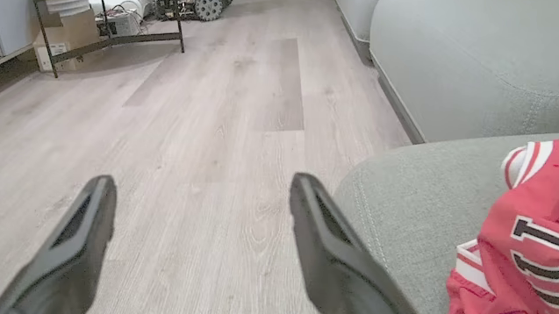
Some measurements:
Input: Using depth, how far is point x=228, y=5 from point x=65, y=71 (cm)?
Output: 166.7 cm
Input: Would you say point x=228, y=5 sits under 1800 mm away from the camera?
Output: No
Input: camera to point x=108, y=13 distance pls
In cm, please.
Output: 268.2 cm
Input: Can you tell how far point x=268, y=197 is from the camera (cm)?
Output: 108.9 cm
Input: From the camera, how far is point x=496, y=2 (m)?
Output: 1.131 m
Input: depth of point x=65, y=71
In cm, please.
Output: 223.0 cm
